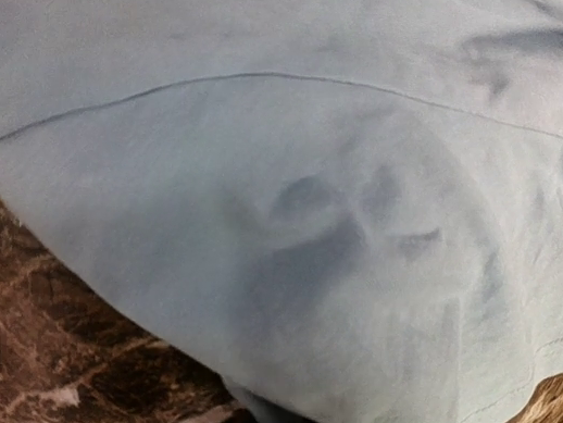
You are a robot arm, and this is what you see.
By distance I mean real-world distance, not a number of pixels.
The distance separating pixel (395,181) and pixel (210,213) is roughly 4.5 cm.
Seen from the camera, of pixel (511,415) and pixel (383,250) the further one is pixel (511,415).
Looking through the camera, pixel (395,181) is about 8.9 cm away.
